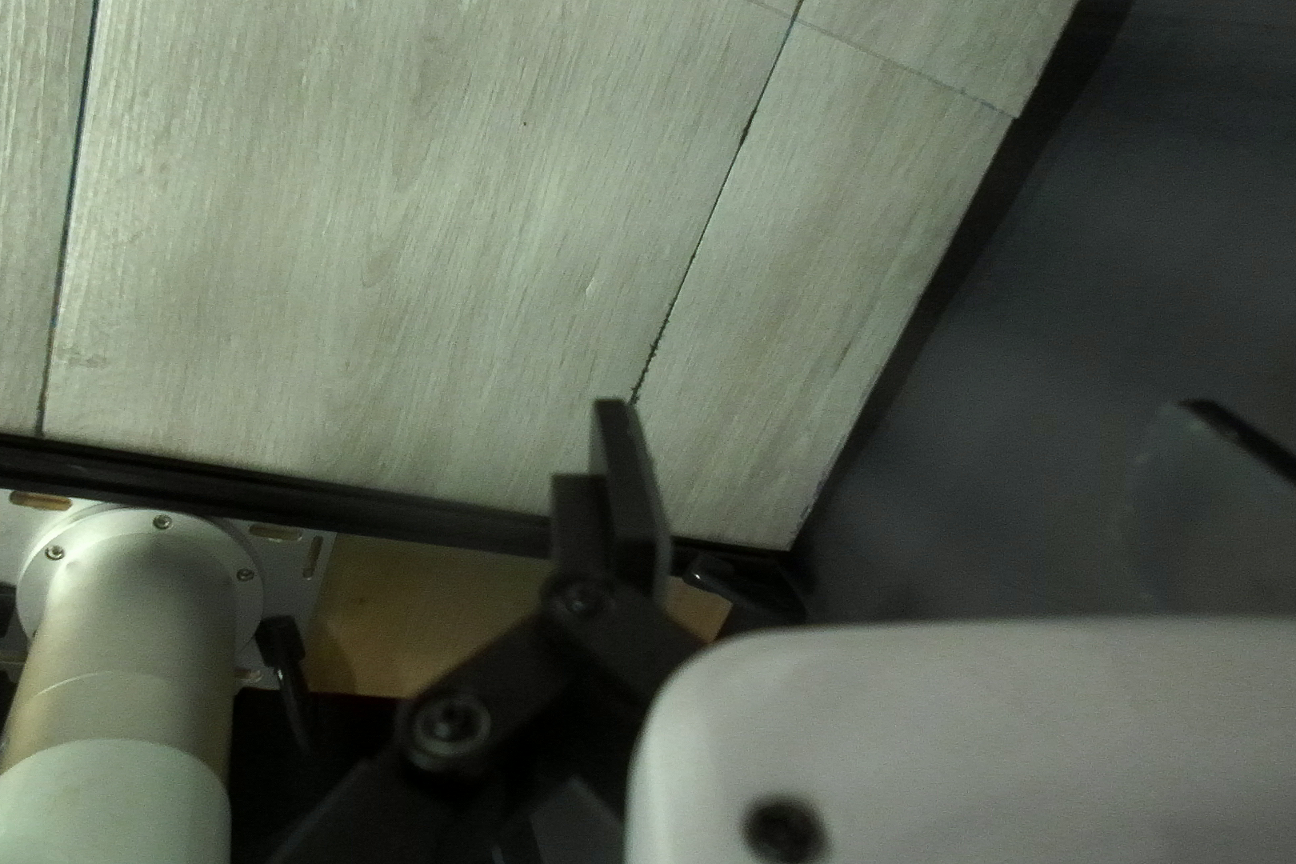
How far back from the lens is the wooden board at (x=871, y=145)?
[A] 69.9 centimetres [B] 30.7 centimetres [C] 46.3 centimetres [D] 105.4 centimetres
C
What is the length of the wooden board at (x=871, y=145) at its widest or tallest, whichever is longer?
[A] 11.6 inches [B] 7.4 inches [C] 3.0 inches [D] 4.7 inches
A
